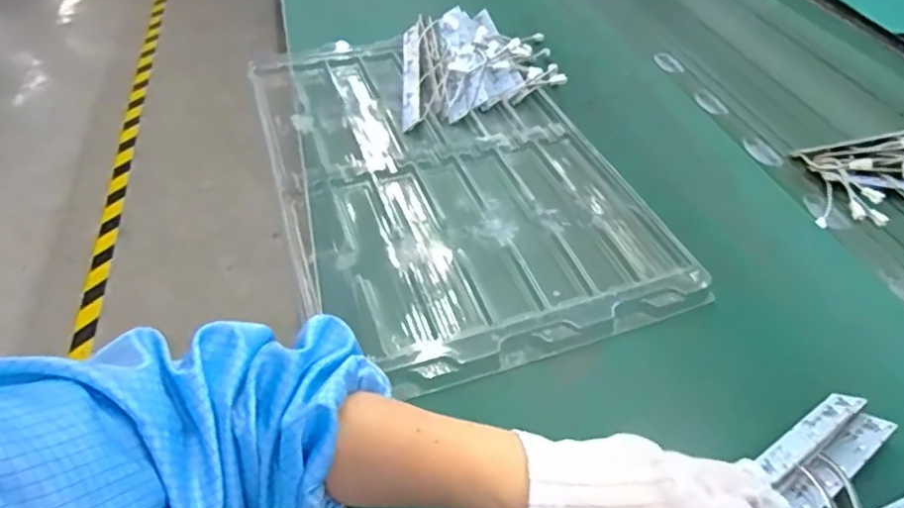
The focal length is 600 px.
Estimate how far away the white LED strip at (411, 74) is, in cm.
70.3
